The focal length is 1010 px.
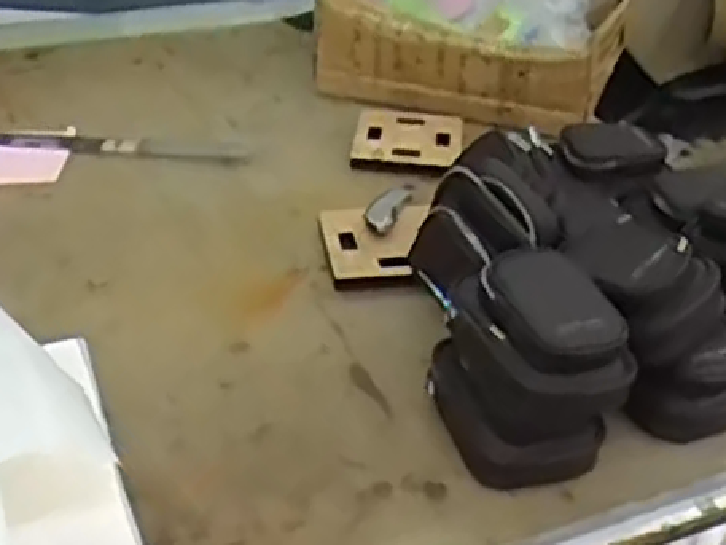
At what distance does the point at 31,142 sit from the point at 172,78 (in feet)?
0.91

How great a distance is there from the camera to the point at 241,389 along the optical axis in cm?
101.6

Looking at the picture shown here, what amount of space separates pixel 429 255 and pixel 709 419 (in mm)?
324

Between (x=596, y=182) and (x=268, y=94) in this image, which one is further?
(x=268, y=94)

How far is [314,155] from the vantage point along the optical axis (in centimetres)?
140.3

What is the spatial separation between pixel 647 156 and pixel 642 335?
17.09 inches

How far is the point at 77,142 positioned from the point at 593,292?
32.50 inches

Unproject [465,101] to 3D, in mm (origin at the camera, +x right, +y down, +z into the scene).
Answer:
(152, -254, 1493)

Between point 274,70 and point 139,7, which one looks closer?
point 274,70

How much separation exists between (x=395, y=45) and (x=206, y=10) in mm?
733

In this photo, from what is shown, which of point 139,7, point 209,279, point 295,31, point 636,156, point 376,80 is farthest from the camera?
point 139,7

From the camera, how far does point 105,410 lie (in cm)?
97.9

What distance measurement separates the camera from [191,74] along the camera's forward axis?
162.4 centimetres

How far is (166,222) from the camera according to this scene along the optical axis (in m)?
1.27

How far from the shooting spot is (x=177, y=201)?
4.301ft

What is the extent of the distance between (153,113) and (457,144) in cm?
45.5

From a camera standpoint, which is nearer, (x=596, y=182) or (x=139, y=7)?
(x=596, y=182)

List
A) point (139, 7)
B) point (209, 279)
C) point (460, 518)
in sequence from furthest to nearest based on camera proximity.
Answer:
point (139, 7)
point (209, 279)
point (460, 518)

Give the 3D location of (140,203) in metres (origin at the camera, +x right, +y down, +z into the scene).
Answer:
(-0.284, -0.089, 1.299)

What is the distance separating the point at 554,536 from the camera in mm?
890

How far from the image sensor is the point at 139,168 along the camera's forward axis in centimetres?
137.3

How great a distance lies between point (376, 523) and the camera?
0.88m

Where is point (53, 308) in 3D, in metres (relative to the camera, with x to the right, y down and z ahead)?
(-0.335, 0.039, 1.100)
